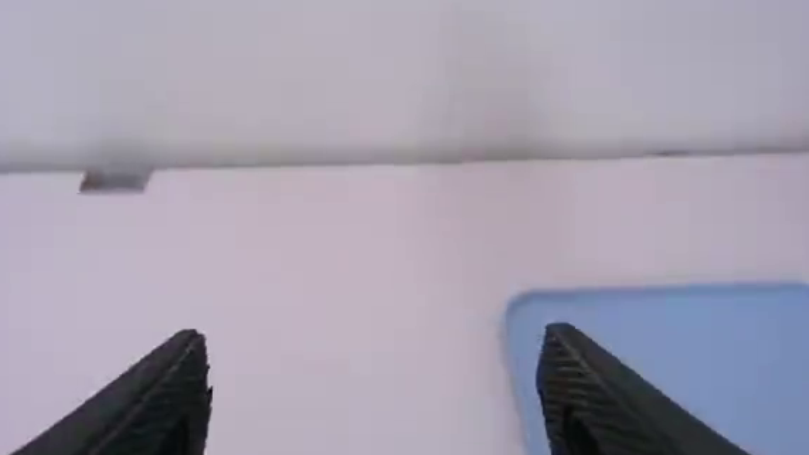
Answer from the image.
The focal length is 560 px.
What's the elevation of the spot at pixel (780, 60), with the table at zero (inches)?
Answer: 4.3
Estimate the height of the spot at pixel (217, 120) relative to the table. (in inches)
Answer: 1.8
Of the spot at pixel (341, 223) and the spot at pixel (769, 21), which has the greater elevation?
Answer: spot at pixel (769, 21)
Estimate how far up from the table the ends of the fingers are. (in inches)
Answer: 12.0
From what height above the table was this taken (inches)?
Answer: 15.5
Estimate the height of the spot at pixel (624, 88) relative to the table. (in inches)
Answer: 3.1
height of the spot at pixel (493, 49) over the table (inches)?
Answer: 4.9
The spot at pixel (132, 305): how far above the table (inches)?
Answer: 0.0
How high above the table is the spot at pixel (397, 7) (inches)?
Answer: 6.6
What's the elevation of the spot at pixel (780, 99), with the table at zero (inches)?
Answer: 2.5
